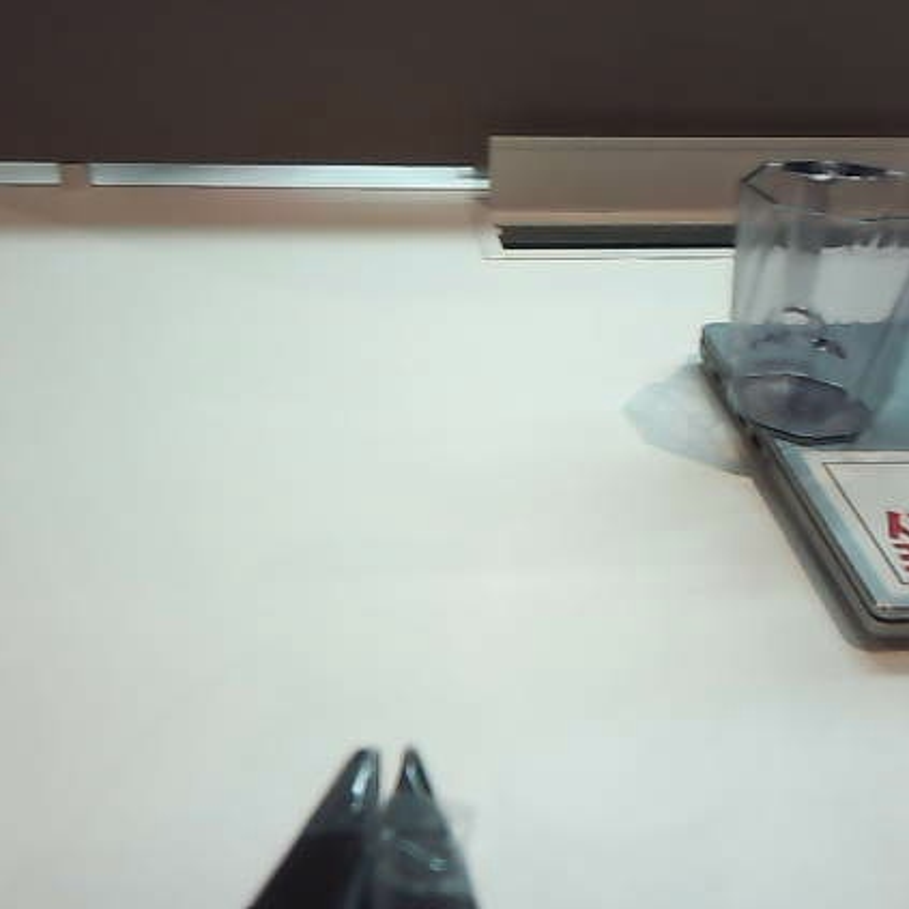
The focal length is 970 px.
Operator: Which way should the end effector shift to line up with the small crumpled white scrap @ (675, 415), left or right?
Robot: right
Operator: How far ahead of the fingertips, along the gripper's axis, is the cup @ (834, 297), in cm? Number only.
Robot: 30.9
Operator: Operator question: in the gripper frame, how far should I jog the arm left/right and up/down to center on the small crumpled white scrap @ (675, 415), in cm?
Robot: right: 10.1 and down: 16.2
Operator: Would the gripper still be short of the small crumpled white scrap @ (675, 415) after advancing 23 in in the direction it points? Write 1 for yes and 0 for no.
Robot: 0
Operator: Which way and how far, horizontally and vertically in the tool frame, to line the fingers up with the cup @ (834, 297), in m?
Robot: right: 0.152 and down: 0.081
